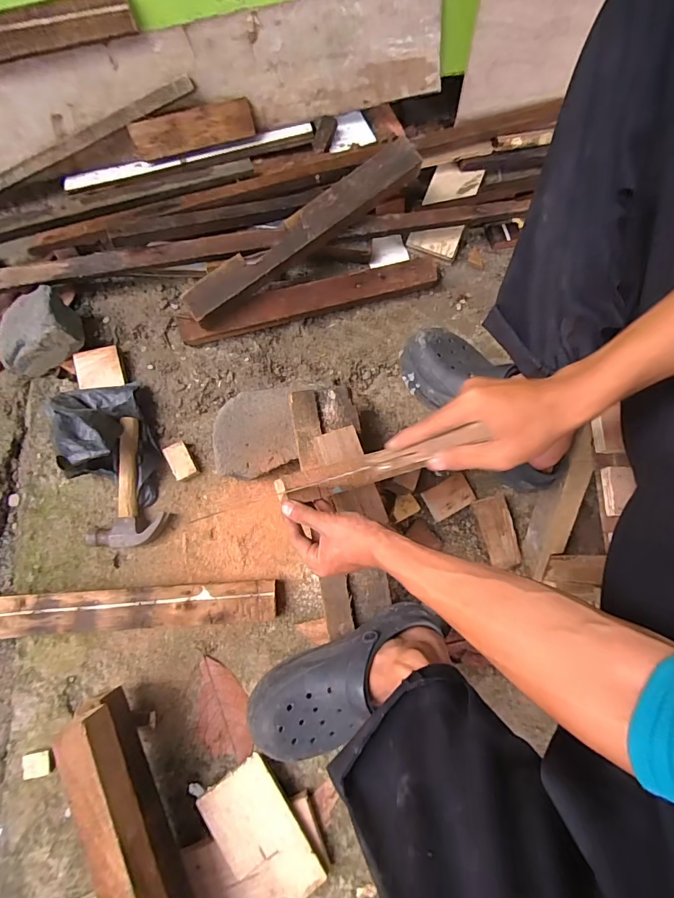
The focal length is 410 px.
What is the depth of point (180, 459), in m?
0.689
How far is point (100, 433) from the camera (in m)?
0.607
